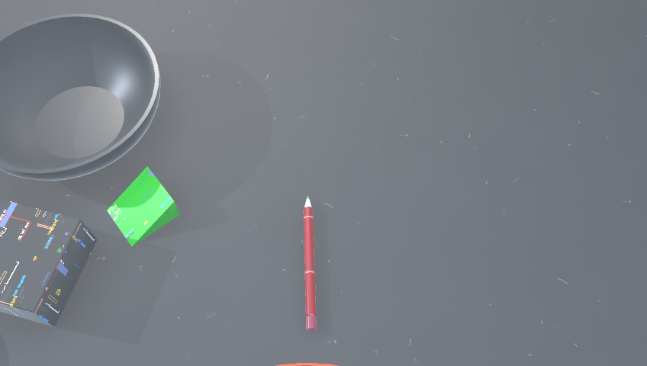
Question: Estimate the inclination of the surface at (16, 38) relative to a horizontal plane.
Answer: 84 deg

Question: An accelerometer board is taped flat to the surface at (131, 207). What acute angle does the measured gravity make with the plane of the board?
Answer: 62 deg

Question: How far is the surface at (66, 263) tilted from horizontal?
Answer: 90 deg

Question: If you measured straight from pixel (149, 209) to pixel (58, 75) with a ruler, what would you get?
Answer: 18.5 centimeters

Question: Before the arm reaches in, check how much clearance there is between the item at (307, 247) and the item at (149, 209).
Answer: 10.8 centimeters

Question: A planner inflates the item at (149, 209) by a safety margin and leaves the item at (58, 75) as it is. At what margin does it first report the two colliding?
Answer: 2.1 centimeters

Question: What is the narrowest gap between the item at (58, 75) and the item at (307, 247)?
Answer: 15.2 centimeters

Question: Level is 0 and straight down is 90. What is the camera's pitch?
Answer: 61 deg

